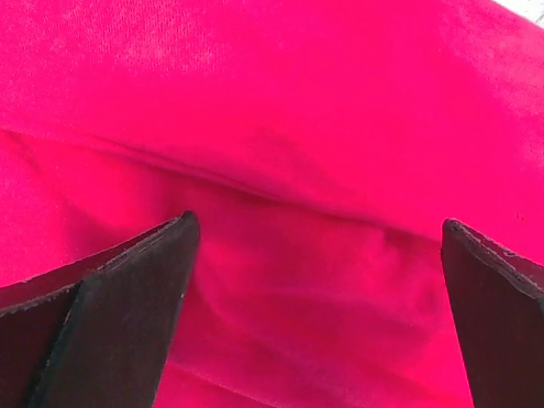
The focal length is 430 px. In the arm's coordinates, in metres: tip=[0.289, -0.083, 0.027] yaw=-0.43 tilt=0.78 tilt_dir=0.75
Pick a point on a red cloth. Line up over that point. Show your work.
Red cloth: at (265, 70)
Going straight down, the gripper lands at: (298, 210)
Error right in the picture: about -0.013 m
Error up in the picture: about 0.053 m
Picture right, in the arm's axes = (cos(yaw), sin(yaw)) = (cos(-0.43), sin(-0.43)) = (0.909, -0.417)
Picture up, in the arm's axes = (-sin(yaw), cos(yaw)) = (0.417, 0.909)
Move = error right * picture right + error up * picture up = -0.013 * (0.909, -0.417) + 0.053 * (0.417, 0.909) = (0.010, 0.054) m
Goal = tip + move = (0.289, -0.083) + (0.010, 0.054) = (0.299, -0.029) m
Length of the move = sqrt(0.010^2 + 0.054^2) = 0.055 m
Lined up before moving (within 0.02 m)? 0.055 >= 0.02, so no
